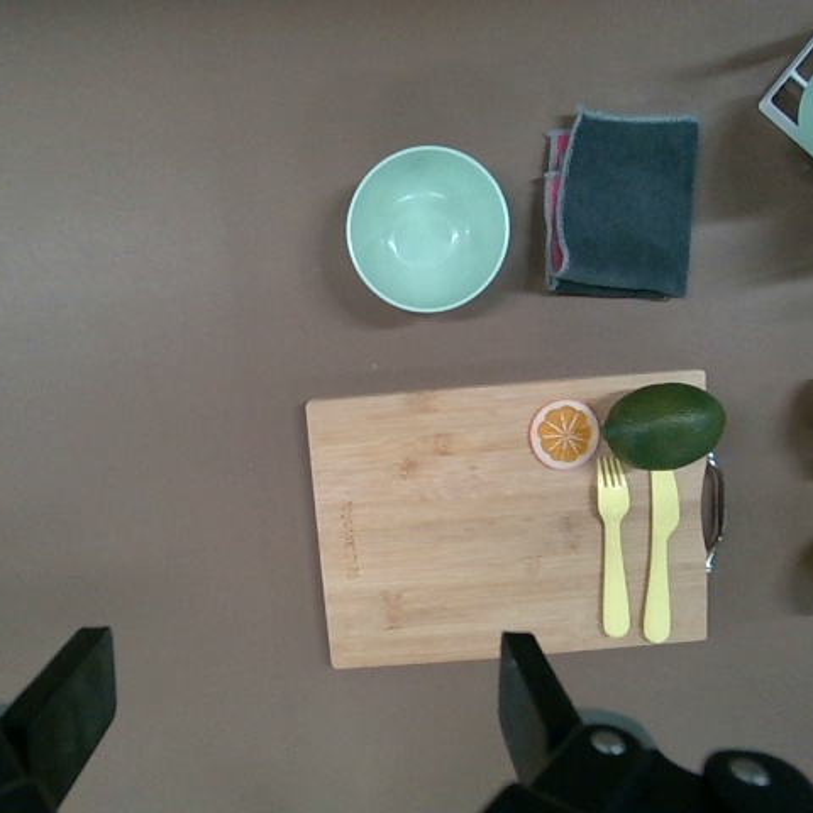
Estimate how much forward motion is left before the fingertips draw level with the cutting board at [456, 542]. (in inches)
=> About 15.1 inches.
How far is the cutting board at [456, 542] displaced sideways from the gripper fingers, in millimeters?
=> 99 millimeters right.
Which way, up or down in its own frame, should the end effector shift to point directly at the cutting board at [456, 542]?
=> Down.
